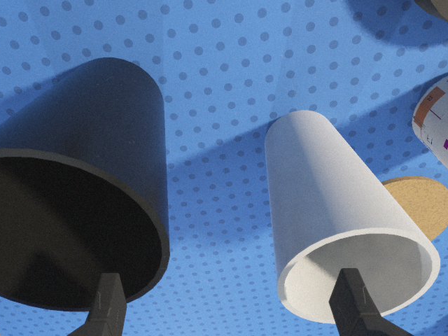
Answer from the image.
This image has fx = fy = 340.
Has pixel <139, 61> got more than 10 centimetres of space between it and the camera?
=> Yes.
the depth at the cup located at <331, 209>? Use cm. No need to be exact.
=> 14 centimetres.
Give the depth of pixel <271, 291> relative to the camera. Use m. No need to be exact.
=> 0.34 metres.
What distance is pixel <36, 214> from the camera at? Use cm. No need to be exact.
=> 17 centimetres.
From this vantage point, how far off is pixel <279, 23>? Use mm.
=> 191 millimetres.
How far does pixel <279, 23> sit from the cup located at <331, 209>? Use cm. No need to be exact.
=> 11 centimetres.
